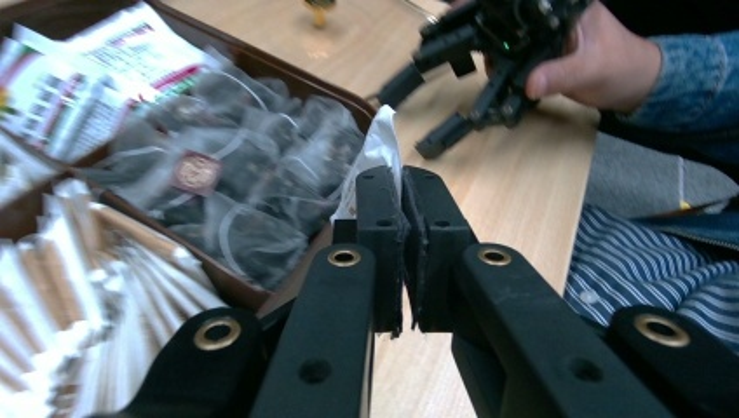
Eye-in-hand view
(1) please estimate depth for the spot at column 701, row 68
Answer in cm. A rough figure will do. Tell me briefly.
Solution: It's about 28 cm away.
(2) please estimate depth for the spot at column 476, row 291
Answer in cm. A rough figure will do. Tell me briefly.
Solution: It's about 7 cm away.
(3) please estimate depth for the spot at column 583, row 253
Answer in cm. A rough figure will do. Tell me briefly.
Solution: It's about 31 cm away.
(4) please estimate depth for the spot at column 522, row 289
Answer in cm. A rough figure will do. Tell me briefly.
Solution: It's about 7 cm away.
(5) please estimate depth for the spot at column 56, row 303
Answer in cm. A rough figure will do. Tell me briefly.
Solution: It's about 15 cm away.
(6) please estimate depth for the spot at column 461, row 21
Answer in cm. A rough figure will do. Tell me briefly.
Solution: It's about 29 cm away.
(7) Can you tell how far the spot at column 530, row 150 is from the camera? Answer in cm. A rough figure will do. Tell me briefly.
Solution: Approximately 32 cm.
